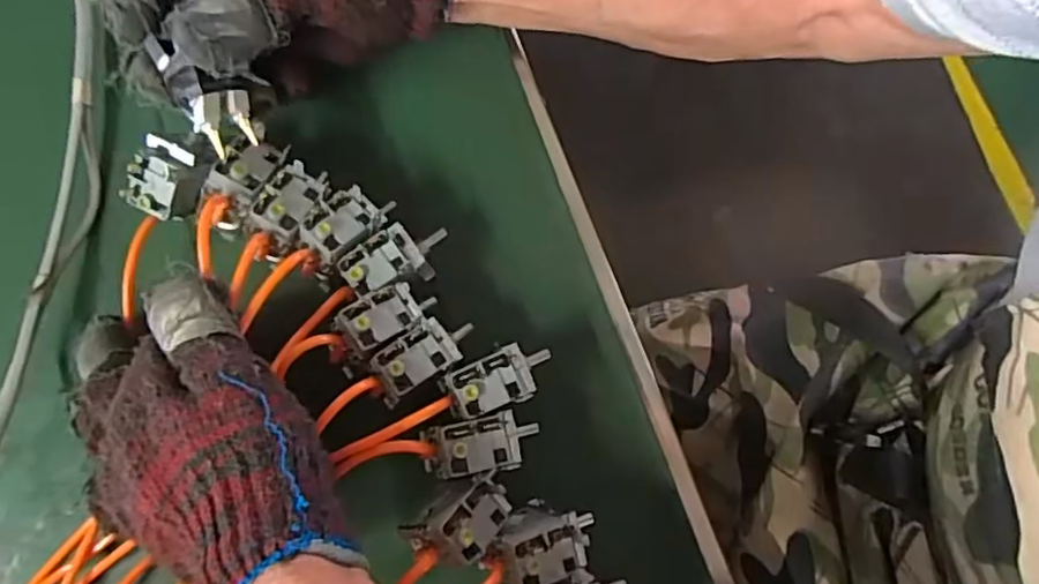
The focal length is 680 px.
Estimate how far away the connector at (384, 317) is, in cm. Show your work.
Edge pixels: (349, 346), (433, 297)
Physical span ≈ 4.7 cm
Span in the image = √((433 - 349)² + (346 - 297)²) = 97 px
Distance = focal length × physical span / span in the image = 680 × 4.7 / 97 = 32.9 cm
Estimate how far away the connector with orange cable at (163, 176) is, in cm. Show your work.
Edge pixels: (193, 133), (155, 218)
Physical span ≈ 4.6 cm
Span in the image = √((193 - 155)² + (218 - 133)²) = 93 px
Distance = focal length × physical span / span in the image = 680 × 4.6 / 93 = 33.6 cm
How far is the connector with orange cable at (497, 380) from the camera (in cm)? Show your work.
Edge pixels: (446, 390), (550, 352)
Physical span ≈ 5.4 cm
Span in the image = √((550 - 446)² + (390 - 352)²) = 111 px
Distance = focal length × physical span / span in the image = 680 × 5.4 / 111 = 33.1 cm
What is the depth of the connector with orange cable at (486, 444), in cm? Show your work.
Edge pixels: (424, 459), (538, 432)
Physical span ≈ 5.5 cm
Span in the image = √((538 - 424)² + (459 - 432)²) = 117 px
Distance = focal length × physical span / span in the image = 680 × 5.5 / 117 = 32.0 cm
